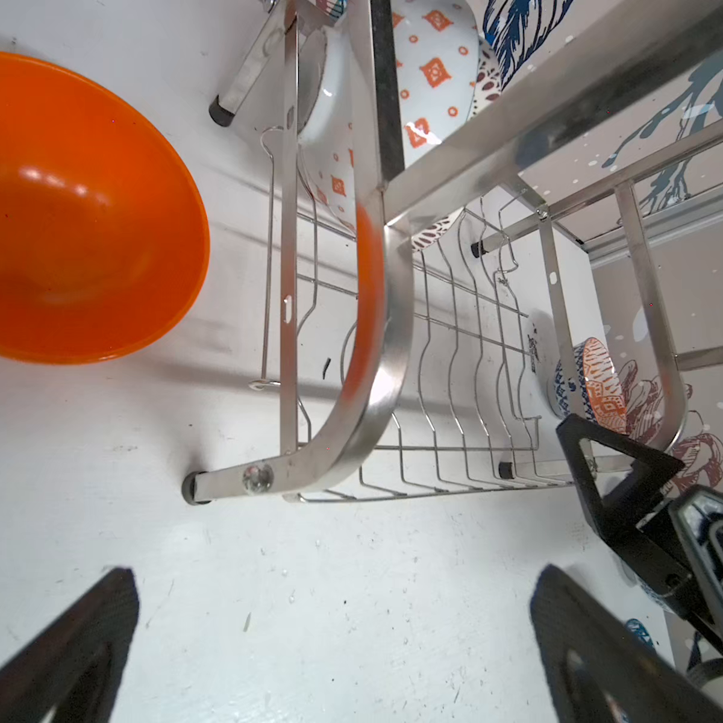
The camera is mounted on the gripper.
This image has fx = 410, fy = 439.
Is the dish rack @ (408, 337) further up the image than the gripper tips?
Yes.

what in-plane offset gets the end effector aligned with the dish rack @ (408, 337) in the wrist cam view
For the TCP to aim directly at the dish rack, the required in-plane correction is 2.2 cm to the right and 4.1 cm up.

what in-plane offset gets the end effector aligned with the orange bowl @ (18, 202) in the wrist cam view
For the TCP to aim directly at the orange bowl, the required in-plane correction is 13.2 cm to the left and 6.4 cm up.

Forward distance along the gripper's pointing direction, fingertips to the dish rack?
In the pointing direction, the distance still to close between the jaws and the dish rack is 4.1 cm.

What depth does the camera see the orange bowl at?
The depth at the orange bowl is 17.4 cm.

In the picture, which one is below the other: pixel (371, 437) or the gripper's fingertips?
In the picture, the gripper's fingertips are below pixel (371, 437).

